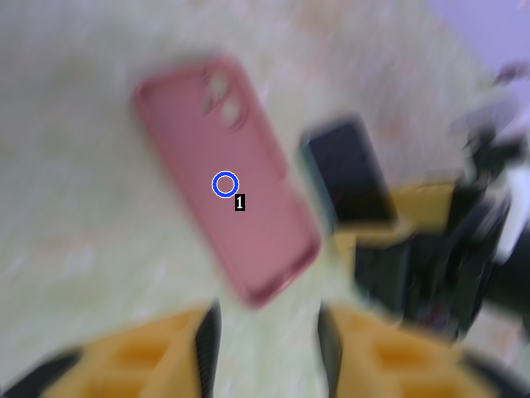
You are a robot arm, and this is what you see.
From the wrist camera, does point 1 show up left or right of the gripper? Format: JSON {"answer": "left"}
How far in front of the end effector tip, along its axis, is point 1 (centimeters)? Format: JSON {"answer_cm": 12}
